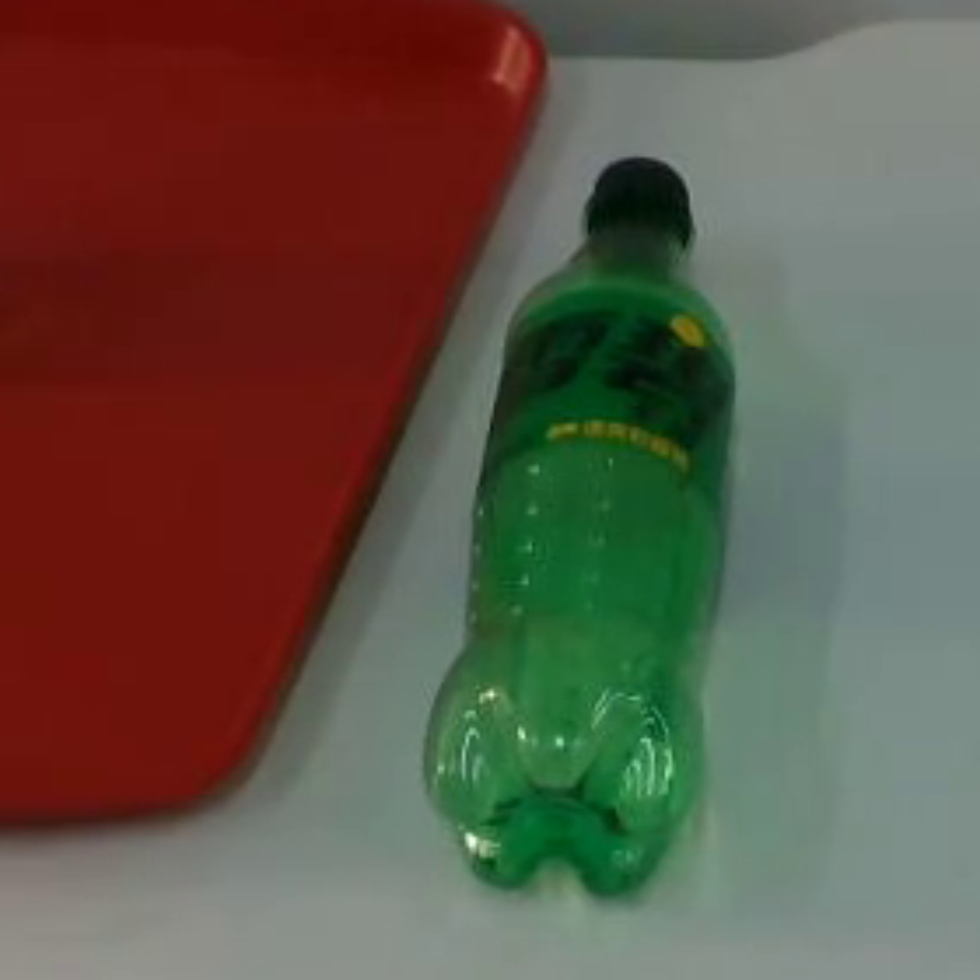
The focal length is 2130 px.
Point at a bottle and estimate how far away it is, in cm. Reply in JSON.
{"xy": [565, 722], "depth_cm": 46.3}
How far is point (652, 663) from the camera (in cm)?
48.1
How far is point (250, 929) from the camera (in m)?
0.487
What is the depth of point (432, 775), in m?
0.474
